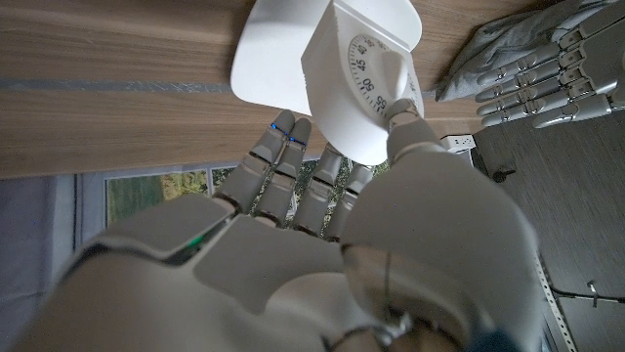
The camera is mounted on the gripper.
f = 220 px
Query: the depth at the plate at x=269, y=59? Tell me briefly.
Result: 27.1 centimeters or so.
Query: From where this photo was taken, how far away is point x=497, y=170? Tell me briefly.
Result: About 201.9 centimeters from the camera.
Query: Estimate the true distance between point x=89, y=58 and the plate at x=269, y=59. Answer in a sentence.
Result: They're about 19.0 centimeters apart.
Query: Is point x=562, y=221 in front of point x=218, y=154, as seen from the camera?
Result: nope
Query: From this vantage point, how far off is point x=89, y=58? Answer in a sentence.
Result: Point x=89, y=58 sits about 23.5 centimeters away.
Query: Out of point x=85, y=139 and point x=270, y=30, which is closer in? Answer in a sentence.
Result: Point x=270, y=30 is closest.
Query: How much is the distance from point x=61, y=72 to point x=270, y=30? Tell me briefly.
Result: Somewhere around 23.5 centimeters.
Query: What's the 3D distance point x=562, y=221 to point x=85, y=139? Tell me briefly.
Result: approx 263.0 centimeters
